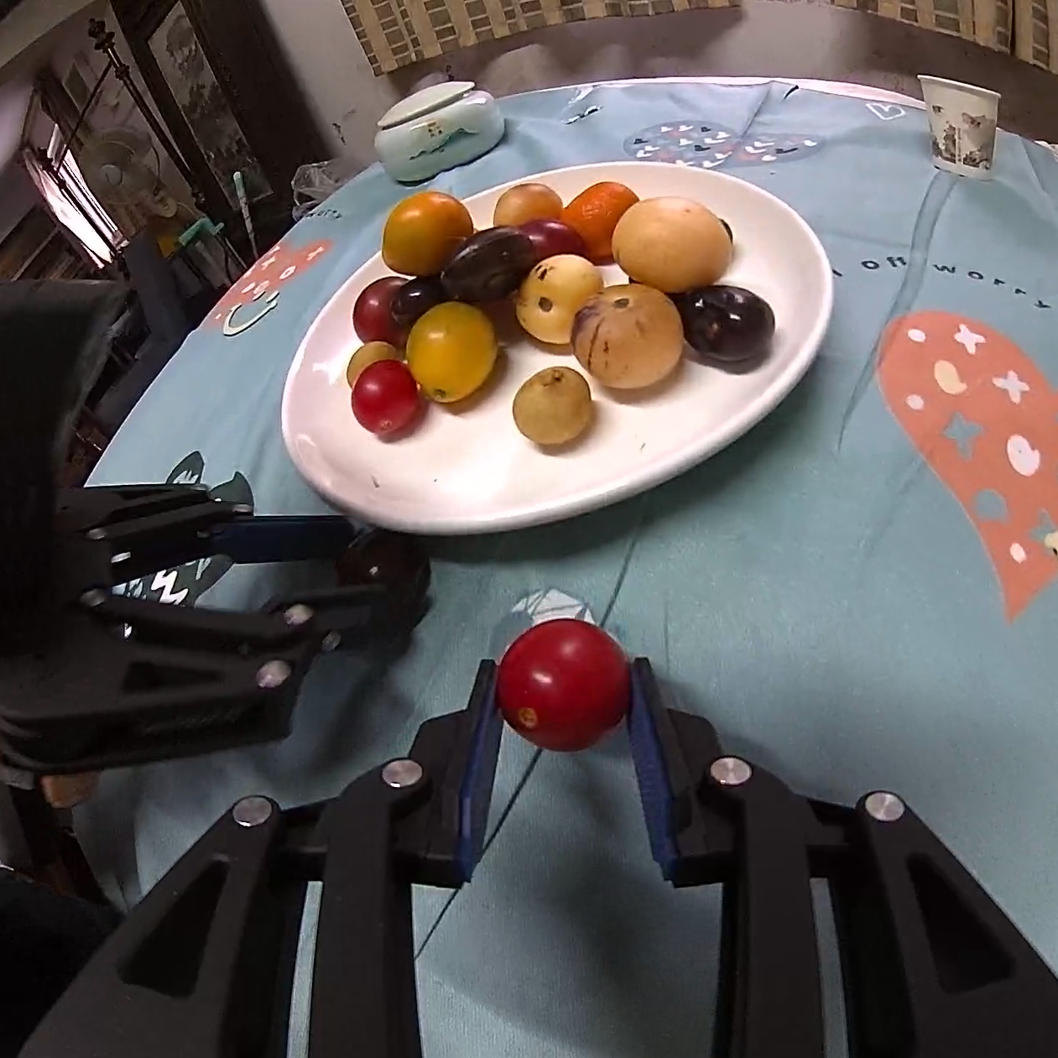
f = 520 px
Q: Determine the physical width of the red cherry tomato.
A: 29 millimeters
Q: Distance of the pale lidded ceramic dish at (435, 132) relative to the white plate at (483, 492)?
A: 419 millimeters
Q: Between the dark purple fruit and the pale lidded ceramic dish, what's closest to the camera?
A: the dark purple fruit
